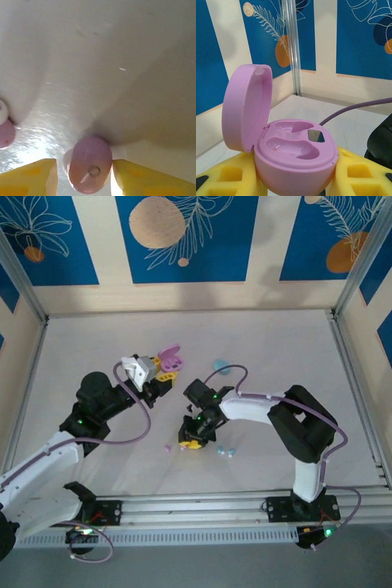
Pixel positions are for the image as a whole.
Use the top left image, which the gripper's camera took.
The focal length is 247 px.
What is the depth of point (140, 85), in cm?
6.8
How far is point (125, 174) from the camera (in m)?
0.076
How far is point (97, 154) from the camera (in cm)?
8.2
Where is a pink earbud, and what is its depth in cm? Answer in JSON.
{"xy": [90, 162], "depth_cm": 8.1}
